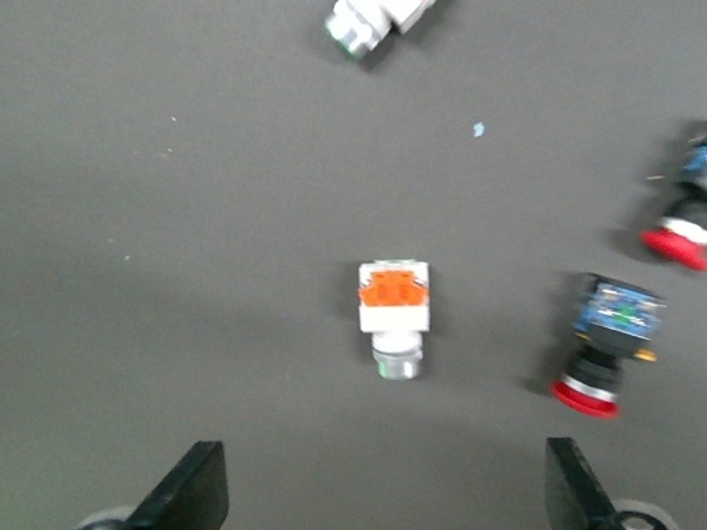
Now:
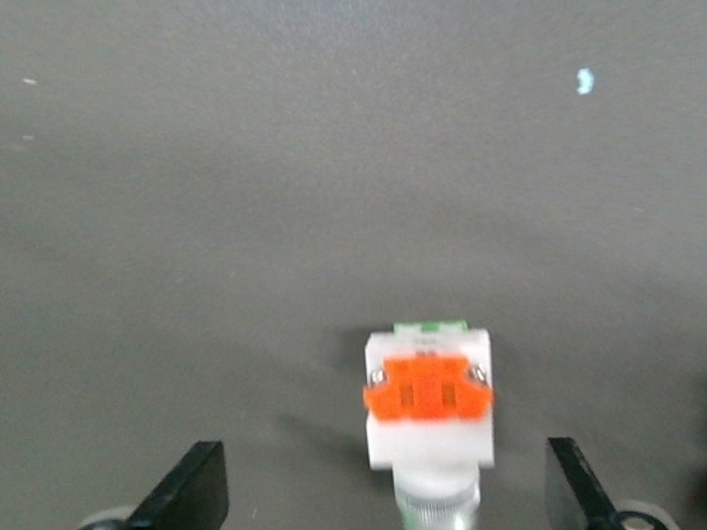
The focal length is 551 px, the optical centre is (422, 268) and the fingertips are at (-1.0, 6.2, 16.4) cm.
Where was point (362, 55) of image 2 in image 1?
[361, 112]
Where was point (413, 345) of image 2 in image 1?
[385, 267]
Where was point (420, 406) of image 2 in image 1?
[388, 298]
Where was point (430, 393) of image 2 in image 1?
[394, 291]
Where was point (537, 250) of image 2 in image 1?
[454, 219]
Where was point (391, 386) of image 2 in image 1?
[374, 286]
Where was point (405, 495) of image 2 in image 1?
[380, 351]
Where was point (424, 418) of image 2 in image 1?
[390, 305]
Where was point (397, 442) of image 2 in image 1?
[376, 319]
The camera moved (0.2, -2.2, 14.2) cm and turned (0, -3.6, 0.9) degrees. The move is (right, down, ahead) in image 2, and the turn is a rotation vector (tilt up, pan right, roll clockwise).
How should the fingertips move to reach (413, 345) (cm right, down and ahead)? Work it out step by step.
In image 1: (385, 267)
Lens distortion: small
Corrected for the turn = (385, 267) rotated by (0, 3.6, -0.9) degrees = (420, 267)
Disparity in y = 267 − 345 = -78 px
Pixels from centre = 267 − 268 = -1 px
Depth = (focal length × move down − pixels from centre × move ahead) / disparity = (551 × (-2.2) − (-1) × 14.2) / (-78) = (-1212.2 − (-14.2)) / (-78) = -1198 / (-78) = 15.4 cm
Right of the camera = (x − centre x) × depth / focal length = (413 − 422) × 15.4 / 551 = -0.3 cm
Down from the camera = (y − centre y) × depth / focal length = (345 − 268) × 15.4 / 551 = 2.2 cm
Offset = (right, down, depth) − fingertips = (-0.3, 2.2, 15.4) − (-1.0, 6.2, 16.4) = (0.7, -4.0, -1.0) cm
Would the fingertips close on that exact spot? no
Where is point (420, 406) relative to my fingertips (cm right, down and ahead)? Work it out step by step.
In image 1: (388, 298)
Lens distortion: small
Corrected for the turn = (388, 298) rotated by (0, 3.6, -0.9) degrees = (423, 298)
Disparity in y = 298 − 406 = -108 px
Pixels from centre = 298 − 268 = 30 px
Depth = (focal length × move down − pixels from centre × move ahead) / disparity = (551 × (-2.2) − 30 × 14.2) / (-108) = (-1212.2 − 426) / (-108) = -1638.2 / (-108) = 15.2 cm
Right of the camera = (x − centre x) × depth / focal length = (420 − 422) × 15.2 / 551 = -0.1 cm
Down from the camera = (y − centre y) × depth / focal length = (406 − 268) × 15.2 / 551 = 3.8 cm
Offset = (right, down, depth) − fingertips = (-0.1, 3.8, 15.2) − (-1.0, 6.2, 16.4) = (0.9, -2.4, -1.2) cm
Would the fingertips close on that exact spot? no
